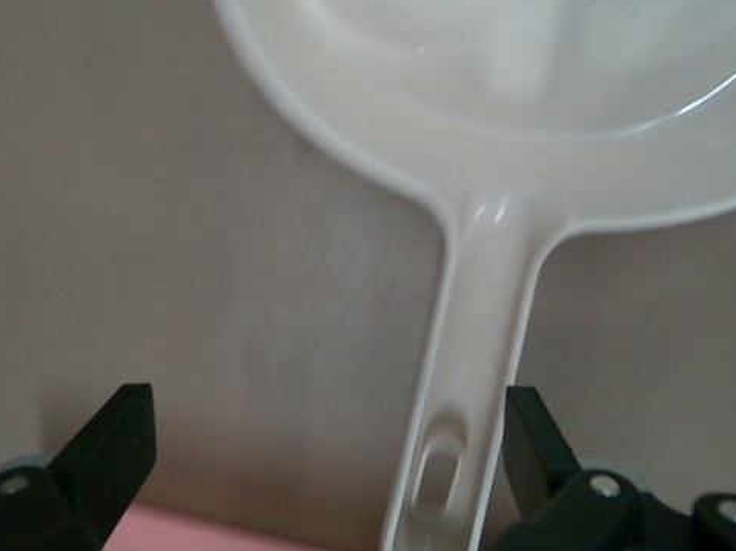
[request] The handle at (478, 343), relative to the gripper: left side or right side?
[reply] right
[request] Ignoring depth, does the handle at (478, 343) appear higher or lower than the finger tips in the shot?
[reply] higher
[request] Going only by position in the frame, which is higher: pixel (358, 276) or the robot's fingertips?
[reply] pixel (358, 276)
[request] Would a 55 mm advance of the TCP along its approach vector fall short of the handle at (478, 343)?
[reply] yes
